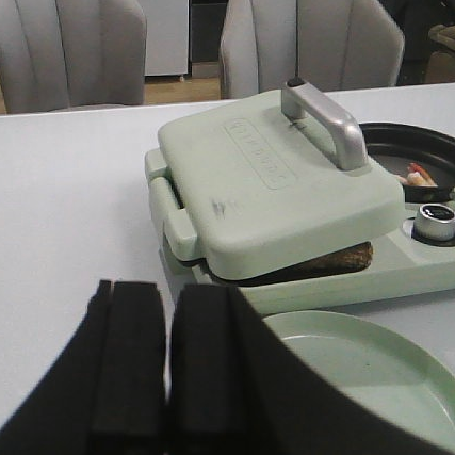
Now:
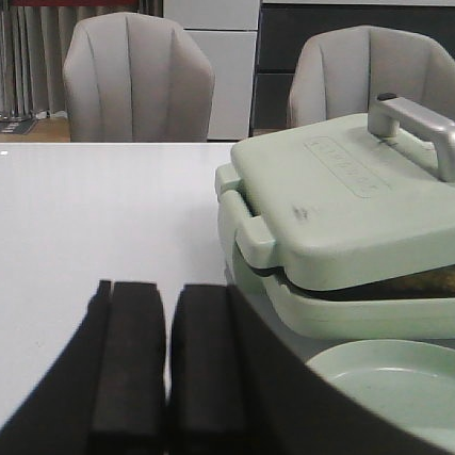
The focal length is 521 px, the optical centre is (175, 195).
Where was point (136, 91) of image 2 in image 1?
[67, 39]
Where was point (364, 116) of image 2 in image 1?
[278, 94]
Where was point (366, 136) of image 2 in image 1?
[279, 118]
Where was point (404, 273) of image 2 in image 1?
[307, 258]
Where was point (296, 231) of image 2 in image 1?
[214, 227]
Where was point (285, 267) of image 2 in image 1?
[206, 259]
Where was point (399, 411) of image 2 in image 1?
hidden
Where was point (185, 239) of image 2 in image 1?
[122, 219]
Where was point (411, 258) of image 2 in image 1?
[313, 245]
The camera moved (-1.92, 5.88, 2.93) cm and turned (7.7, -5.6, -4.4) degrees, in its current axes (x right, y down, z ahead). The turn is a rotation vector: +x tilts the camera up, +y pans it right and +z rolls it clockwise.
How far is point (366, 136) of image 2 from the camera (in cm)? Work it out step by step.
In image 1: (279, 118)
Lens distortion: small
Without the rotation = (279, 118) rotated by (-7.7, 5.6, 4.4) degrees = (335, 198)
Disparity in y = 198 - 136 = 62 px
Pixels from centre = 198 - 195 = 3 px
Depth = (focal length * move down - pixels from centre * move ahead) / disparity = (521 * 5.88 - 3 * 2.93) / 62 = (3063.48 - 8.79) / 62 = 3054.69 / 62 = 49.3 cm
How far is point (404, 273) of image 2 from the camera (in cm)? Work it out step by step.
In image 1: (307, 258)
Lens distortion: small
Without the rotation = (307, 258) rotated by (-7.7, 5.6, 4.4) degrees = (359, 346)
Disparity in y = 346 - 273 = 73 px
Pixels from centre = 346 - 195 = 151 px
Depth = (focal length * move down - pixels from centre * move ahead) / disparity = (521 * 5.88 - 151 * 2.93) / 73 = (3063.48 - 442.43) / 73 = 2621.05 / 73 = 35.9 cm
